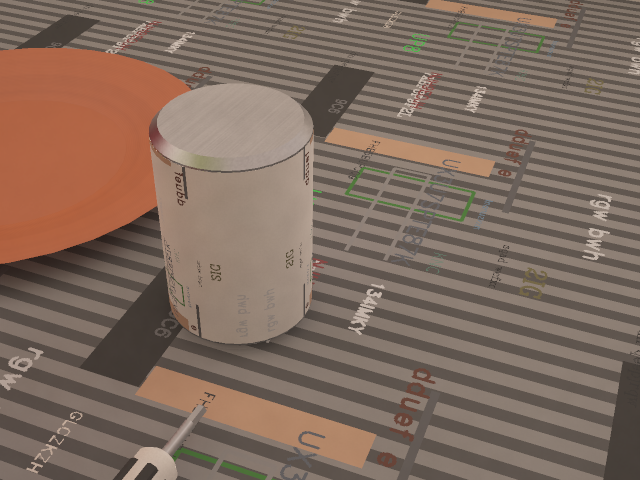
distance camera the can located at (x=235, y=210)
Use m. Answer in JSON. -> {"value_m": 0.379}
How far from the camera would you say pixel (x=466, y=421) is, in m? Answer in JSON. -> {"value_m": 0.397}
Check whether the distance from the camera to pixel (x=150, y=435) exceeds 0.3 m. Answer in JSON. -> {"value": true}
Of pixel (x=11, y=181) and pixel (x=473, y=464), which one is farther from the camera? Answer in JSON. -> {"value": "pixel (x=11, y=181)"}
